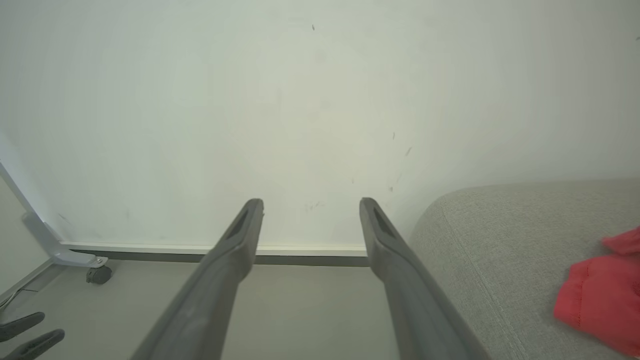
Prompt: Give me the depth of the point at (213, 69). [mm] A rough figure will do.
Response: about 476 mm

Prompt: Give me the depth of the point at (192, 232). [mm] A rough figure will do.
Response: about 709 mm

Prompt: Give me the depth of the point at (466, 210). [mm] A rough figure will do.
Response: about 348 mm

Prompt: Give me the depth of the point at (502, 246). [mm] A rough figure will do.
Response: about 279 mm

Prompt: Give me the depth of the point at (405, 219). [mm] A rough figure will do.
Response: about 599 mm

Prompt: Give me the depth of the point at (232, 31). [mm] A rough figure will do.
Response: about 438 mm

